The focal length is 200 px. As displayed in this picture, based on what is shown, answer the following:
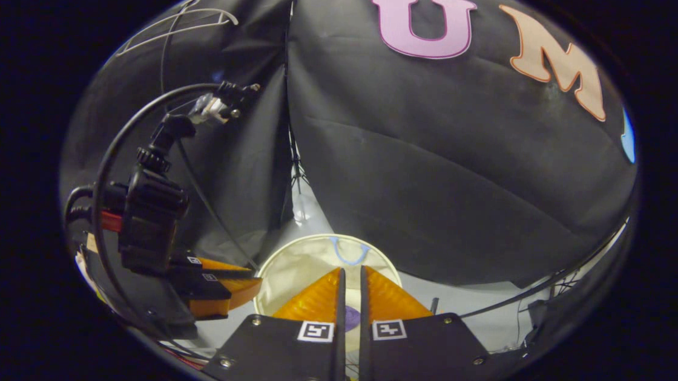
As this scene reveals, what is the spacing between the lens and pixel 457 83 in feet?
1.04

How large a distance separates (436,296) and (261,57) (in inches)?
49.35

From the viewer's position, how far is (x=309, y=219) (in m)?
0.93

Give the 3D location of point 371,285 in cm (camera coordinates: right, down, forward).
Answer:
(2.0, 6.9, 10.9)

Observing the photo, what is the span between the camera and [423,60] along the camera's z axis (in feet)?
1.09

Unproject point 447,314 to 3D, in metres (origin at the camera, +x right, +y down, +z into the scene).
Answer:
(0.047, 0.063, 0.059)

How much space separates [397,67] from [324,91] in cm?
24.5

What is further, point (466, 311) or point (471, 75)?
point (466, 311)

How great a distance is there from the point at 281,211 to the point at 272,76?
64.6cm

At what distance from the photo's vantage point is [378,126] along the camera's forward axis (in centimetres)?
48.9

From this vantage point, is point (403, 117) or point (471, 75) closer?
point (471, 75)

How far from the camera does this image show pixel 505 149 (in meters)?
0.32

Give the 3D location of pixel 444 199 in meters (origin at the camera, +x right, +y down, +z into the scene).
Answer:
(0.287, 0.027, 0.471)

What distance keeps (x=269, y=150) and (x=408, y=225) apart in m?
0.58

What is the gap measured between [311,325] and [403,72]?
0.54 m

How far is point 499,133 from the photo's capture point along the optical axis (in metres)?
0.31

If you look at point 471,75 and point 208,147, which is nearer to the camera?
point 471,75

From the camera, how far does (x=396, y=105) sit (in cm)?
43.5

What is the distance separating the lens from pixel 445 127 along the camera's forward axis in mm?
389

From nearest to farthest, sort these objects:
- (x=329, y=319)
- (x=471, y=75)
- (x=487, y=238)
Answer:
(x=329, y=319) → (x=471, y=75) → (x=487, y=238)

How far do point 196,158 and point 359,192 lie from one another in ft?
1.82

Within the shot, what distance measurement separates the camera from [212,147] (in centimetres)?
51.1

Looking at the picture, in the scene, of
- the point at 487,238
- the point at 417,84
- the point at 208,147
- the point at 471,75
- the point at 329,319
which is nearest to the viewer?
the point at 329,319
